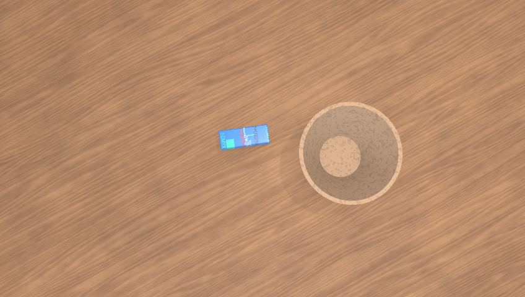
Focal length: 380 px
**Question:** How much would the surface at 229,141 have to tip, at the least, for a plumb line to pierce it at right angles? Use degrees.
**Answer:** Around 0 deg

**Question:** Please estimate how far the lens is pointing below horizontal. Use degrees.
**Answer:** Around 85 deg

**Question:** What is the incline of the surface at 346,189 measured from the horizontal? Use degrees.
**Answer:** Around 65 deg

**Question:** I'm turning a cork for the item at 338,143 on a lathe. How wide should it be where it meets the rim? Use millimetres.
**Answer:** Around 105mm

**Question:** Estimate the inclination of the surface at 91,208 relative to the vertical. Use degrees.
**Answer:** Around 90 deg

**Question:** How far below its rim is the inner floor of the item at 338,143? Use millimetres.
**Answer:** Around 58mm

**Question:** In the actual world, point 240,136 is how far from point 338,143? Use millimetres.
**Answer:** Around 123mm

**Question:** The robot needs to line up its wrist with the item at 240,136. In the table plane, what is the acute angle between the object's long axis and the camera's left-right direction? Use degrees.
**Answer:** Around 8 deg

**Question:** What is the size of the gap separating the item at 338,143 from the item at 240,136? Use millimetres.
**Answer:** Around 48mm

